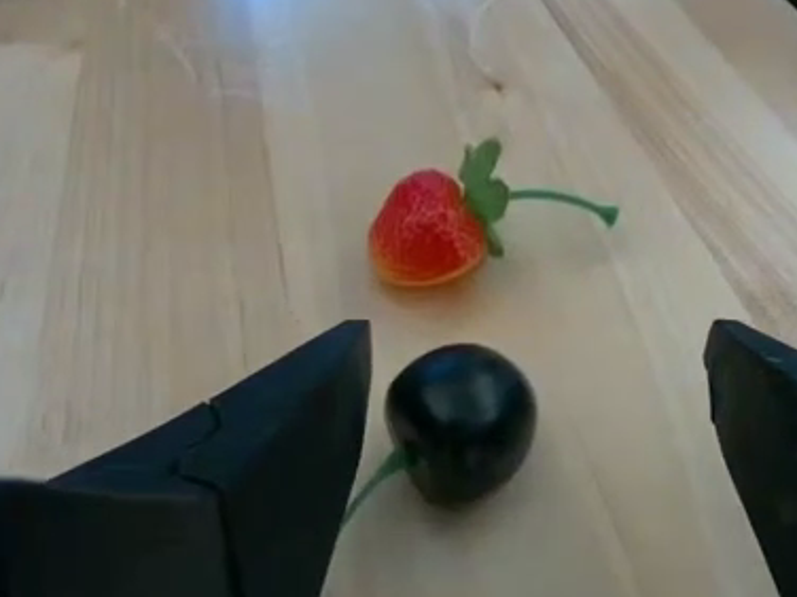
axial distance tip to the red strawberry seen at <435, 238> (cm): 3
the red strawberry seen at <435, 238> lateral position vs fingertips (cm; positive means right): -2
